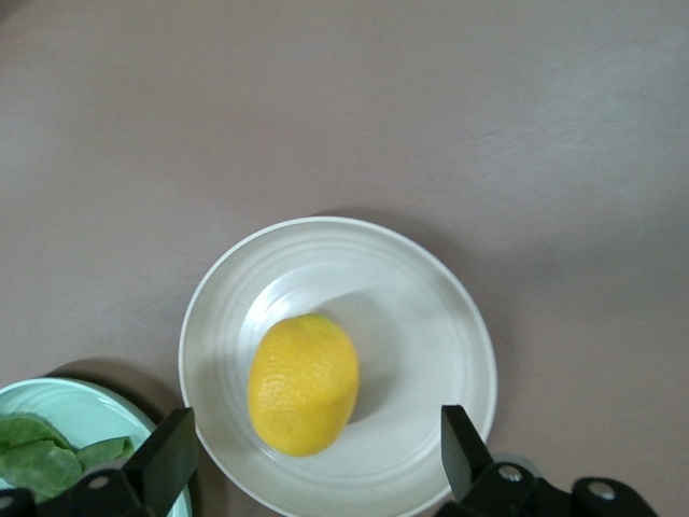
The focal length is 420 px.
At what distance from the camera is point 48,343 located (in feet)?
1.06

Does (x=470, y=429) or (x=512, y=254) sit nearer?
(x=470, y=429)

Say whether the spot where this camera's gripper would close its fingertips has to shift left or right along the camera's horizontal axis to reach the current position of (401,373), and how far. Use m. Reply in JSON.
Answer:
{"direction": "right", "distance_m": 0.045}

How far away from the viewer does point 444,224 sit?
0.838ft

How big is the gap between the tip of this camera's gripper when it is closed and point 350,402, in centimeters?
7.3

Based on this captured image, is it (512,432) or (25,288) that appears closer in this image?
(512,432)

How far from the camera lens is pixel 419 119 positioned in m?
0.25

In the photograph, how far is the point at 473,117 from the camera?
0.804ft

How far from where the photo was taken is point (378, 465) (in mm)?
270

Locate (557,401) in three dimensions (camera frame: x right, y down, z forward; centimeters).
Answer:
(12.9, 8.7, 25.4)

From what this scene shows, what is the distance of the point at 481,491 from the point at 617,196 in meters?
0.20

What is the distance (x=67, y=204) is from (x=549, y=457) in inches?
14.74

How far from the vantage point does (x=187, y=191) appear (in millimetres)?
285

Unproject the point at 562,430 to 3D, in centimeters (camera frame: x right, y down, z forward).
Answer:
(13.3, 10.5, 25.6)

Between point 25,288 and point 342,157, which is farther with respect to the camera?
point 25,288

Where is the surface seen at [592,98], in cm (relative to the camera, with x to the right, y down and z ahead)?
(13.8, -9.1, 23.2)

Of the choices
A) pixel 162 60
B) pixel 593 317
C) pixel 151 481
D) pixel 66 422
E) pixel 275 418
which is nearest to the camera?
pixel 151 481

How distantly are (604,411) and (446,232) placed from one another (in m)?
0.14

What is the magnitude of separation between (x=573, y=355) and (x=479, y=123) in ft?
0.49

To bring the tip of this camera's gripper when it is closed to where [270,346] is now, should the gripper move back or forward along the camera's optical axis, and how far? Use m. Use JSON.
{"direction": "forward", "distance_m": 0.062}

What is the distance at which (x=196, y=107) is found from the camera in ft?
0.91

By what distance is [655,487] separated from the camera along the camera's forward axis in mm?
249

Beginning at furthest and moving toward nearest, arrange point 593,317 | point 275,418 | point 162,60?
point 162,60 → point 593,317 → point 275,418

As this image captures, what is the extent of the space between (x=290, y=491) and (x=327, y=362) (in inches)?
4.67

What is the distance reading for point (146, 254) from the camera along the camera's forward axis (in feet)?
0.97

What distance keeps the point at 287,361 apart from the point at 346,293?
0.203ft

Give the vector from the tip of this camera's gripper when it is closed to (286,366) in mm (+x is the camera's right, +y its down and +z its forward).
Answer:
(-21, -4, 54)
